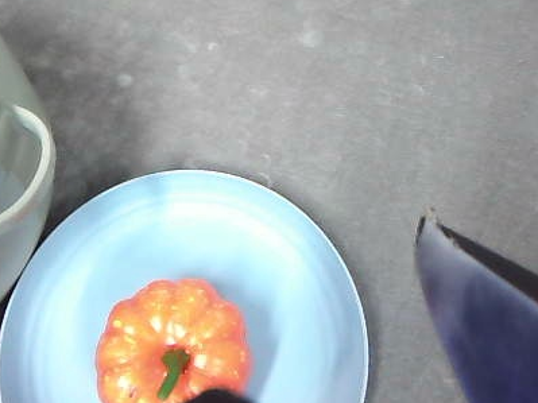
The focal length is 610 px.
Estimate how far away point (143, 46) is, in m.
0.47
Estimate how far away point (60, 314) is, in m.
0.36
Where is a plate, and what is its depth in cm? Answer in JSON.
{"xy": [302, 293], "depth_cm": 35.7}
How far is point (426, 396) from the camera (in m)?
0.33
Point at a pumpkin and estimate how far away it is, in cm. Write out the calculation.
Pixel: (167, 334)
Opposite edges: (98, 393), (239, 311)
Size in the image = √((239 - 98)² + (393 - 311)²) = 163 px
Physical size ≈ 7.8 cm
Distance from the camera = focal length × physical size / size in the image = 610 × 7.8 / 163 = 29.2 cm
